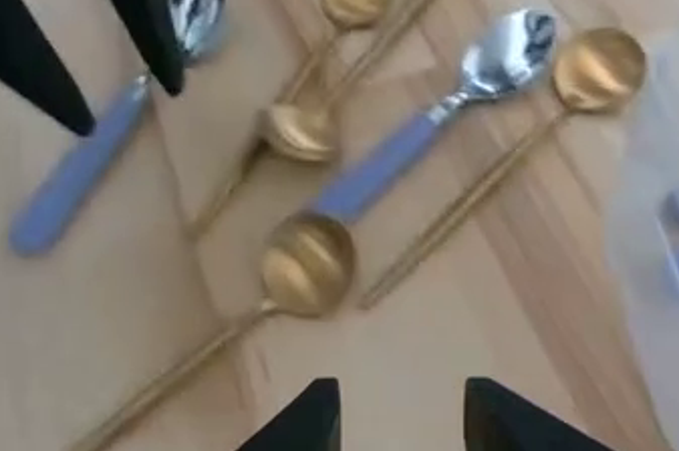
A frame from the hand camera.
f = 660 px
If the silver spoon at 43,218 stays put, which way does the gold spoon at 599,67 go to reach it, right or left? left
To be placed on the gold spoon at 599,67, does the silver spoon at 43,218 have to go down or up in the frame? up
